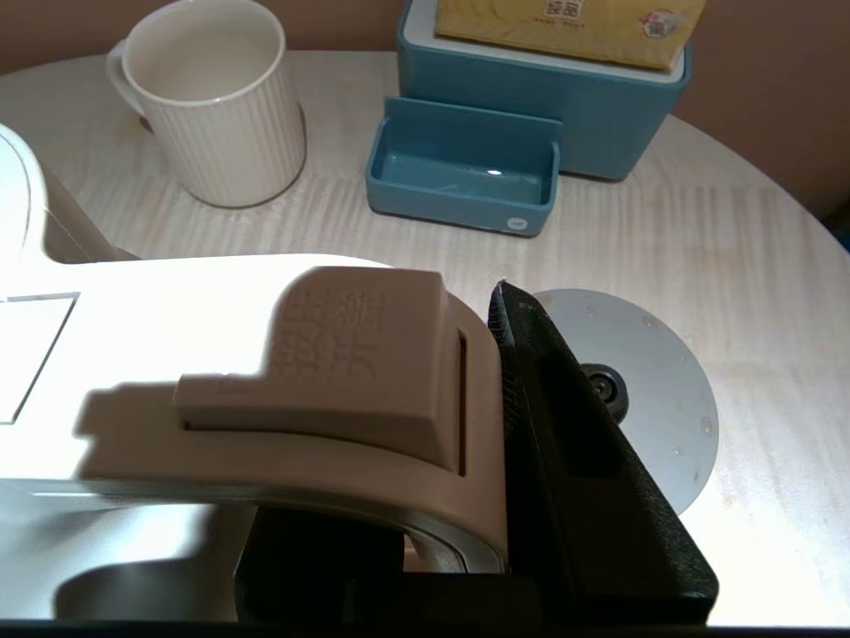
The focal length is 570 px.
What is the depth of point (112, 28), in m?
0.439
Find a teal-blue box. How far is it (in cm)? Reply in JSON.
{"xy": [535, 107], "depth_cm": 34.8}
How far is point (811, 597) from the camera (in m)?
0.277
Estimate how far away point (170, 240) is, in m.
0.377
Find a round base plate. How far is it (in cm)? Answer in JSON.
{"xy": [649, 391], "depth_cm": 31.7}
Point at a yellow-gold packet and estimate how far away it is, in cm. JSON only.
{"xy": [570, 27], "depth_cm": 30.5}
